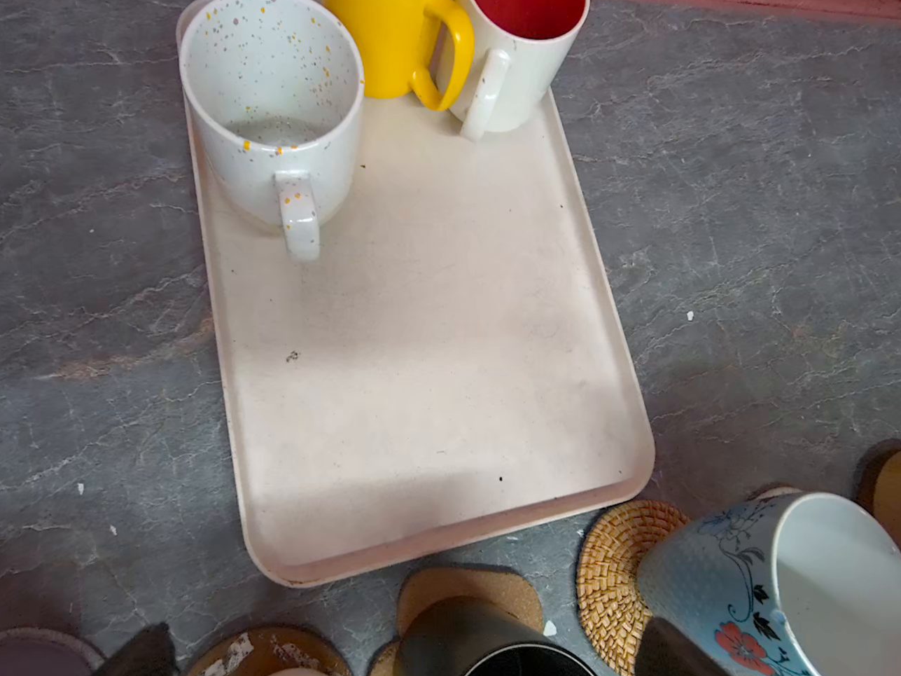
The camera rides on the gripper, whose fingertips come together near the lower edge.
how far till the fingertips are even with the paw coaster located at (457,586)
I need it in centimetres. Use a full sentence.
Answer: Projected onto the approach axis, the distance from the fingertips to the paw coaster located at (457,586) comes to 14.2 cm.
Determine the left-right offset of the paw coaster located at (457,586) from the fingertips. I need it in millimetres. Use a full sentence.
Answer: Seen from the wrist camera, the paw coaster located at (457,586) is offset from the fingertips by 34 mm right.
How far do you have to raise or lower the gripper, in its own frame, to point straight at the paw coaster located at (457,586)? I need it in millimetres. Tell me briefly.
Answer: Shift 147 mm down.
